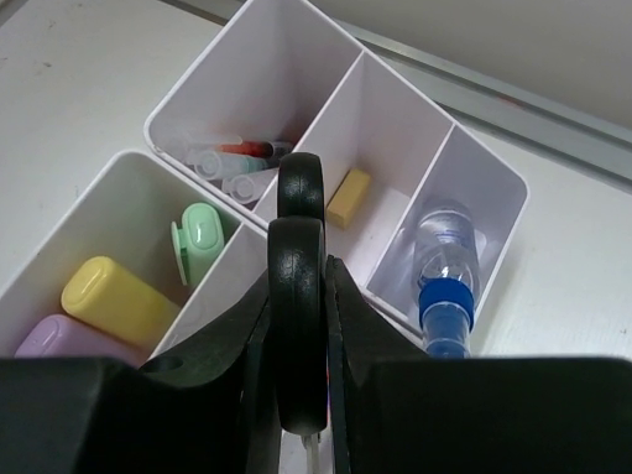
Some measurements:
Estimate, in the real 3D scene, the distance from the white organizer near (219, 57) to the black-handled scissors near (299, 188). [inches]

The segment joining the white organizer near (219, 57) and the black-handled scissors near (299, 188) has a length of 4.7 in.

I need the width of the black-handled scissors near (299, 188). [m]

To fit around the black-handled scissors near (299, 188), the fingers should spread 0.010 m.

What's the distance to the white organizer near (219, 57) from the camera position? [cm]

The white organizer near (219, 57) sits 20.3 cm from the camera.

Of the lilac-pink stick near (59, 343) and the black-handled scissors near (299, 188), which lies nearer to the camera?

Comparing how far the lilac-pink stick near (59, 343) and the black-handled scissors near (299, 188) are from the camera, the nearer is the black-handled scissors.

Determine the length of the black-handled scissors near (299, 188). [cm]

Judging from the image, the black-handled scissors near (299, 188) is about 5.9 cm long.

